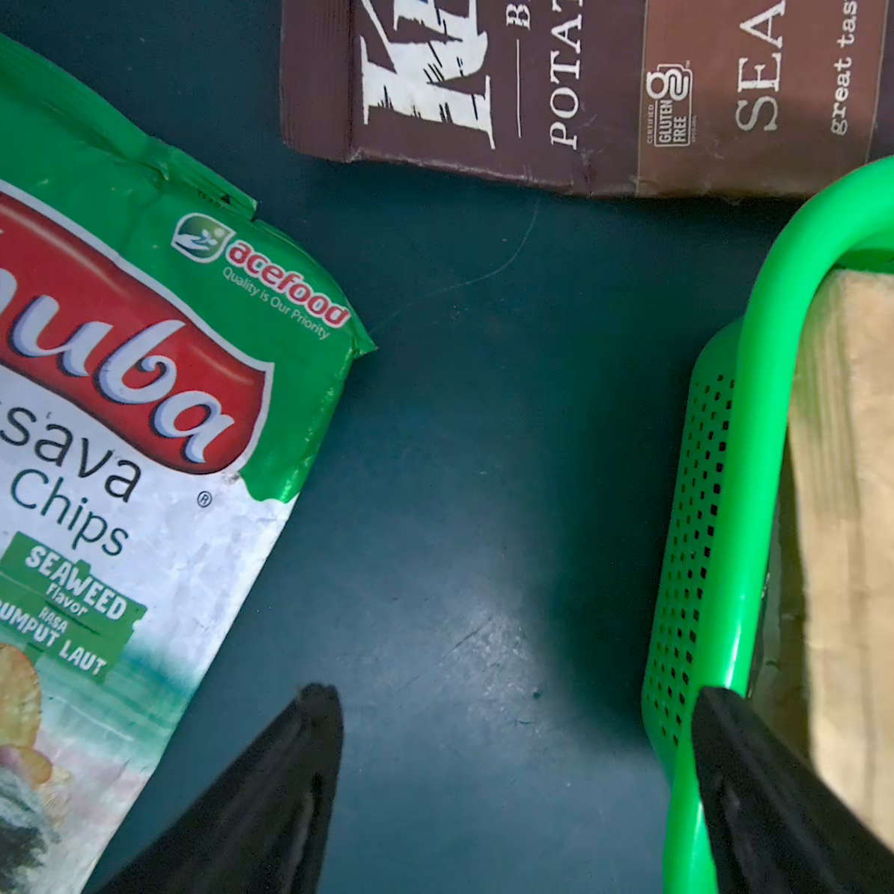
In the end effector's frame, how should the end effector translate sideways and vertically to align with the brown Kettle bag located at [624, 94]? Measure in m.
0.045 m right, 0.112 m up.
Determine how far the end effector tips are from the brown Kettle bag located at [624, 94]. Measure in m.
0.224 m.
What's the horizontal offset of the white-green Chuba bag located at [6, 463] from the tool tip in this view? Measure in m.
0.172 m left.
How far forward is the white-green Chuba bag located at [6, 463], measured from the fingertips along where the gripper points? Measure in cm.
8.3 cm.
